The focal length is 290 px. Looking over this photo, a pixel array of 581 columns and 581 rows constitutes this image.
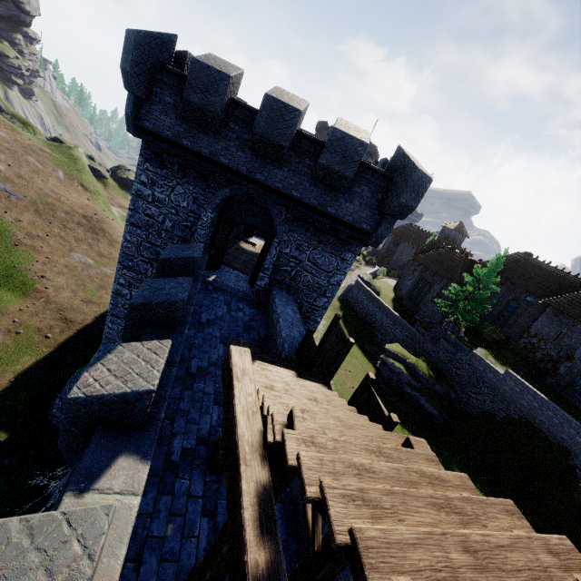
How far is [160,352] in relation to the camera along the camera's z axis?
5504 mm

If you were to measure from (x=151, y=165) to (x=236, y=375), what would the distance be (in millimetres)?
11190

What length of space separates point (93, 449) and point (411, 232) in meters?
63.2

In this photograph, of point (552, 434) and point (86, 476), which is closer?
point (86, 476)

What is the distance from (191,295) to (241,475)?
770 cm

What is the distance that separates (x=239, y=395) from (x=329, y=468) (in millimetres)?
1293

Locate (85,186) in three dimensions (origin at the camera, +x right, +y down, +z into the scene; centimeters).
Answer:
(-2570, -1305, 3647)

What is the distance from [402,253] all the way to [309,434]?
62.0 meters

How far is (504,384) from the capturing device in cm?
2486

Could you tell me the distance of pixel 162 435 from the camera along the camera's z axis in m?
6.23

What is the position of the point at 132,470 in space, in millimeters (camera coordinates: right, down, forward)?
(-2438, 2789, 4496)

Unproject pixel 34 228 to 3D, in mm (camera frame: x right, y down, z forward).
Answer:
(-23408, -5676, 26516)

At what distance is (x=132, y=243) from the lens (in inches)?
513

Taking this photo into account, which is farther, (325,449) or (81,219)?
(81,219)

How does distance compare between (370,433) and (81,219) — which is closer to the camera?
(370,433)

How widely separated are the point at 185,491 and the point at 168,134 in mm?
11228

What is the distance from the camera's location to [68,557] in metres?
2.83

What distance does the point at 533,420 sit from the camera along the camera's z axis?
22.9m

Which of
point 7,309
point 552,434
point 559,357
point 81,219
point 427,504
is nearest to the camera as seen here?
point 427,504

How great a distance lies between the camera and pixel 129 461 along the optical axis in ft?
15.0

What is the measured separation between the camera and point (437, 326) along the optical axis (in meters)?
32.4

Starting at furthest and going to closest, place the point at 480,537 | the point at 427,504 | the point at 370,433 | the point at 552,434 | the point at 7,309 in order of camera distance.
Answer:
the point at 552,434 → the point at 7,309 → the point at 370,433 → the point at 427,504 → the point at 480,537

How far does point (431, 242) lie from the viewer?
1672 inches
